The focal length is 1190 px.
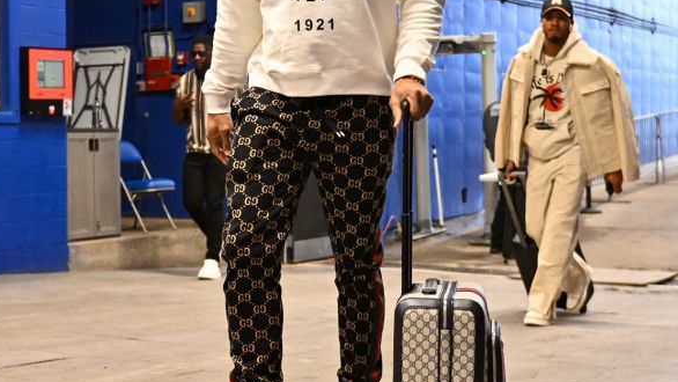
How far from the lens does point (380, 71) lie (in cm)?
318

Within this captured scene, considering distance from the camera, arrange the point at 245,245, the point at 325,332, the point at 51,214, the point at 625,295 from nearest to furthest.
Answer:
1. the point at 245,245
2. the point at 325,332
3. the point at 625,295
4. the point at 51,214

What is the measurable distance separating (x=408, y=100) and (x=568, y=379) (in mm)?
1908

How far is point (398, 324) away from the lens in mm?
2924

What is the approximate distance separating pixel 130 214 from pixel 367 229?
9.53m

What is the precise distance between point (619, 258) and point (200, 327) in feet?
17.1

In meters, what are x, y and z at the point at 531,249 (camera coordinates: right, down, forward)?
(1.07, 0.32, 6.64)

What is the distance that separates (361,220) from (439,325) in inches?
15.9

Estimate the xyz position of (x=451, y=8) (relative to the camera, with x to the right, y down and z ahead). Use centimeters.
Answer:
(124, -201, 1302)

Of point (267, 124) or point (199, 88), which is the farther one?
point (199, 88)

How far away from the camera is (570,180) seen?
6240 millimetres

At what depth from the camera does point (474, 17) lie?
13.5 metres

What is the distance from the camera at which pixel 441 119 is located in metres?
13.1

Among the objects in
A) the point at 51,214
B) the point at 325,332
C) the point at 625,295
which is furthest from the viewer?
the point at 51,214

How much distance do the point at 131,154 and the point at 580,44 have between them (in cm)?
600

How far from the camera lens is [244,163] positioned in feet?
10.3

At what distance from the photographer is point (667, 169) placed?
18.0 meters

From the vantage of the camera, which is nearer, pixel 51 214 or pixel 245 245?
pixel 245 245

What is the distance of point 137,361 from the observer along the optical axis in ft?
16.2

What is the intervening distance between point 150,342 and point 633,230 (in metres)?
7.29

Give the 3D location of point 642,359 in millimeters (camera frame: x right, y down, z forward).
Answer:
(1293, 715, 5115)

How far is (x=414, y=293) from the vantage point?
3.00m

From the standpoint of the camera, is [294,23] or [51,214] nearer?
[294,23]
